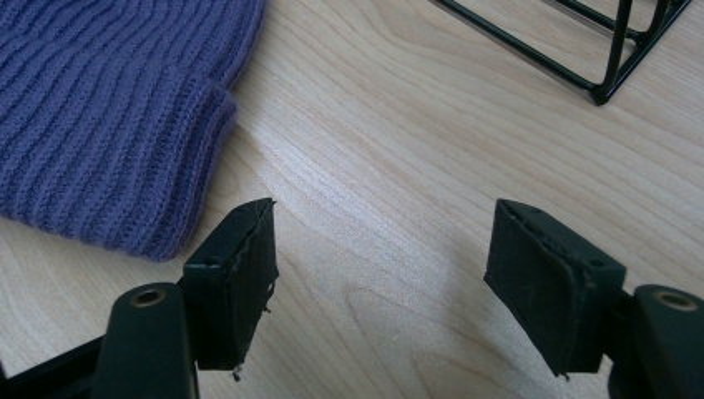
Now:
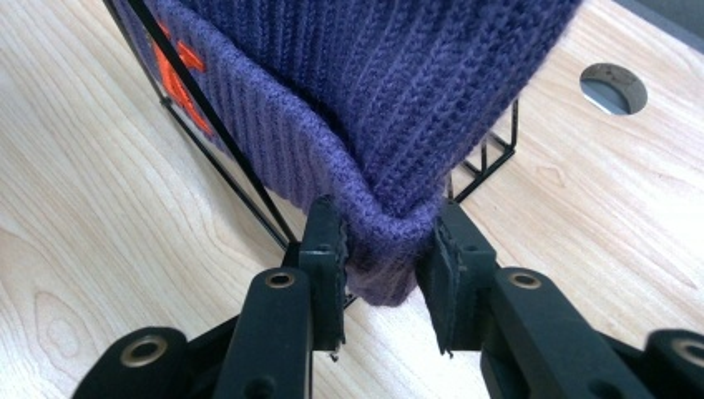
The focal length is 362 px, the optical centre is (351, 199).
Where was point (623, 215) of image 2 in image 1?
out of view
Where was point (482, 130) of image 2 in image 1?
on the gripper
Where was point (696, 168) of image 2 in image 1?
out of view
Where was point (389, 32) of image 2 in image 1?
moved
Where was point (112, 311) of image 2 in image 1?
[271, 135]
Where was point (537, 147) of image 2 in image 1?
out of view
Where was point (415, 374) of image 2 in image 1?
out of view
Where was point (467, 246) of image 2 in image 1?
on the gripper
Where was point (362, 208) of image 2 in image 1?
moved
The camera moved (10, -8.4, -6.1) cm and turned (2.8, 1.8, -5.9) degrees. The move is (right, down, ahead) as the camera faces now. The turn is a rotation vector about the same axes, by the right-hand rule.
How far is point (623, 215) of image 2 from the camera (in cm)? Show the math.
Match in image 1: out of view, so can't triangulate
Depth by eye: about 23.0 cm
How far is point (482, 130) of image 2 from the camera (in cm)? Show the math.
Match in image 1: it moves with the camera, so can't triangulate
Depth by eye: about 6.5 cm
